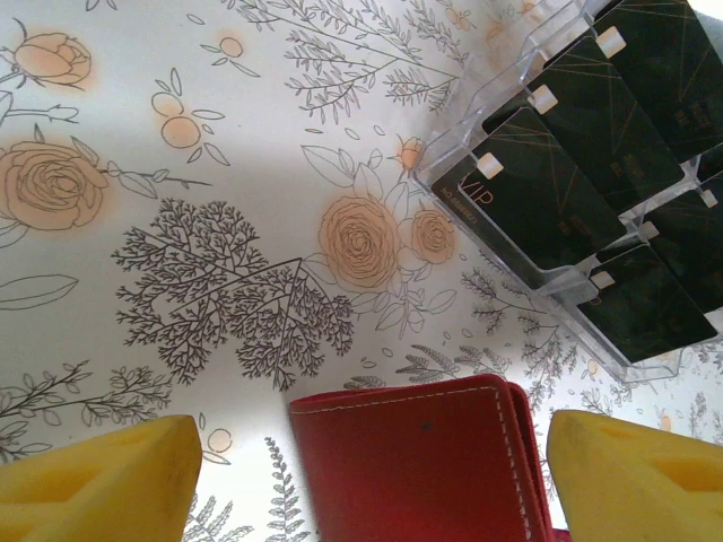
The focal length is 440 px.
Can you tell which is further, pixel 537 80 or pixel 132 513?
pixel 537 80

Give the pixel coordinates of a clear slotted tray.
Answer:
[452,141]

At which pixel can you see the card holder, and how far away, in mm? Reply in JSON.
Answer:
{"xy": [418, 463], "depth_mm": 120}

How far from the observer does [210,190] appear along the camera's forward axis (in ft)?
0.495

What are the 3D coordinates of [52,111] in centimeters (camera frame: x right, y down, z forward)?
(-9.2, -4.7, 12.8)

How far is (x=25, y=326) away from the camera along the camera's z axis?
11.6 cm

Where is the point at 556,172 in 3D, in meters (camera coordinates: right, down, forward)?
(0.086, -0.045, 0.197)

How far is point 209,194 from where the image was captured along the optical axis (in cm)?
15.0

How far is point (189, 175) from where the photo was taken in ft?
0.483

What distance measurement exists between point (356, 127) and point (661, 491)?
6.61 inches

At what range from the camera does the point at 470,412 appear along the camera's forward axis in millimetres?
109

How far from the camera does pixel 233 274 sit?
150 millimetres

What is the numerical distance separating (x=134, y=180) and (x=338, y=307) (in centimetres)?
8.2

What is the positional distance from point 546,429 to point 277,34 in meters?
0.172

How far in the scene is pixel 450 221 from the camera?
21.5cm

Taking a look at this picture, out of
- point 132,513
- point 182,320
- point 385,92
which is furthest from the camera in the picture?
point 385,92

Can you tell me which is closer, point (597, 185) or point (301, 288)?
point (301, 288)

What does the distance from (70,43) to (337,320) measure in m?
0.125

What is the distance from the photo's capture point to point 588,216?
0.207 m
